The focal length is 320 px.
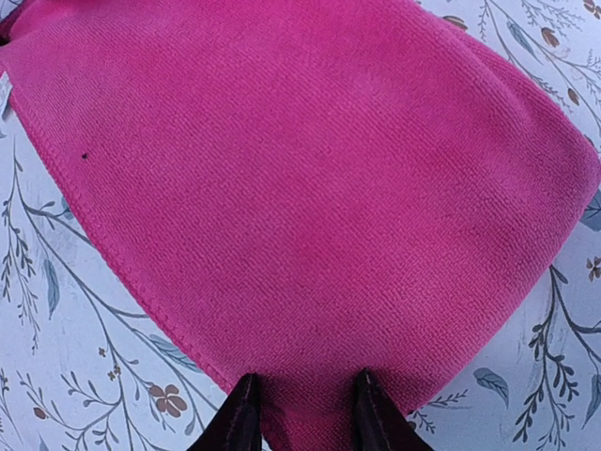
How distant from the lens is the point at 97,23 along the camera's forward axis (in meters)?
0.107

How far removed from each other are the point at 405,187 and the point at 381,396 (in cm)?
6.1

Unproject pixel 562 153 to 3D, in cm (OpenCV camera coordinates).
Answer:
(9.4, -2.5, 8.7)

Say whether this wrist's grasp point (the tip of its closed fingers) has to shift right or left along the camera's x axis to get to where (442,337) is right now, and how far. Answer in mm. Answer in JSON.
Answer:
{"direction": "right", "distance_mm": 43}

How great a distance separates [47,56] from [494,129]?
198 millimetres

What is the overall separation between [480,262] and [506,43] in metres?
0.093

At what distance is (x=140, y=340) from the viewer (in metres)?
0.105

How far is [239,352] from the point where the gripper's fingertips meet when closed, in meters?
0.024

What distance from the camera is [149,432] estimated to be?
0.335 ft

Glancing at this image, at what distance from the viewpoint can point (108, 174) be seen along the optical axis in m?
0.103

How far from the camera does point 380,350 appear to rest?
9.2 cm

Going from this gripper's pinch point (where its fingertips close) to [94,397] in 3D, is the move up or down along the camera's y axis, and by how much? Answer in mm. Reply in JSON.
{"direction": "down", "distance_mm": 24}

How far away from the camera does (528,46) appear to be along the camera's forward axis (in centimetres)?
10.0

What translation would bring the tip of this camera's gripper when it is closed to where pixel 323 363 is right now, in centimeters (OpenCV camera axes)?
(0.5, -0.9, 0.0)

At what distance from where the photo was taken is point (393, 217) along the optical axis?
95 mm

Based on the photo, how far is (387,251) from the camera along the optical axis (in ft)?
0.309

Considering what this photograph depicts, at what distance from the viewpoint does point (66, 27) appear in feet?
0.356

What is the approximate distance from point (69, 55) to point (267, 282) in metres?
0.137

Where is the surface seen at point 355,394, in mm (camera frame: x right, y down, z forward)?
(17, 54, 90)

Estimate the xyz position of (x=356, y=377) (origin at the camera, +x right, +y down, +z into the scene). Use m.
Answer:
(0.017, 0.049, 0.093)

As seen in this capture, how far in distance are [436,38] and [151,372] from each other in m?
0.159
